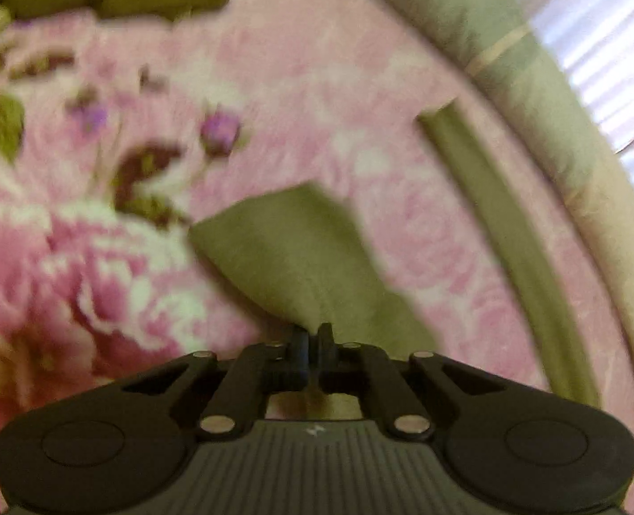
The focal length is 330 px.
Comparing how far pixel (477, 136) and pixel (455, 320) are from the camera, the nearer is pixel (455, 320).
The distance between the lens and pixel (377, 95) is 0.32 meters.
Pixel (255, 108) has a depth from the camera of 0.24 meters.
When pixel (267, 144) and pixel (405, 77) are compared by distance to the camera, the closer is pixel (267, 144).
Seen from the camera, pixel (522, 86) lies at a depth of 0.41 meters.
